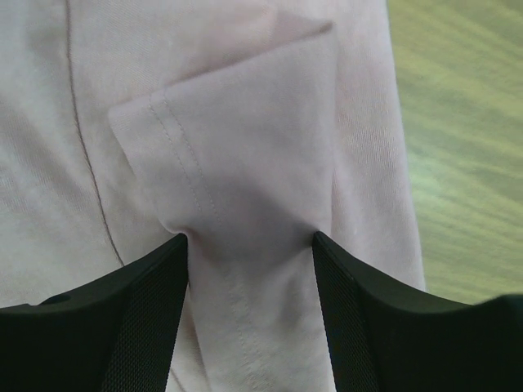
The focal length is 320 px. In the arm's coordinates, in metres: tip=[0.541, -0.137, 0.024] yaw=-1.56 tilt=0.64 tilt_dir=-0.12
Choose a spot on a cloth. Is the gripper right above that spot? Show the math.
Cloth: pixel (213, 122)
Spot straight below the gripper: (251, 235)
Offset right in the image: about -0.015 m
Offset up in the image: about 0.051 m
Image right, in the arm's axes = (cos(yaw), sin(yaw)) = (cos(-1.56), sin(-1.56)) = (0.011, -1.000)
Image up, in the arm's axes = (-sin(yaw), cos(yaw)) = (1.000, 0.011)
Move = offset right * image right + offset up * image up = -0.015 * (0.011, -1.000) + 0.051 * (1.000, 0.011) = (0.051, 0.016) m
Goal = tip + move = (0.541, -0.137) + (0.051, 0.016) = (0.592, -0.121) m
Distance to move = sqrt(0.051^2 + 0.016^2) = 0.053 m
Lined up (within 0.02 m)? 0.053 >= 0.02, so no
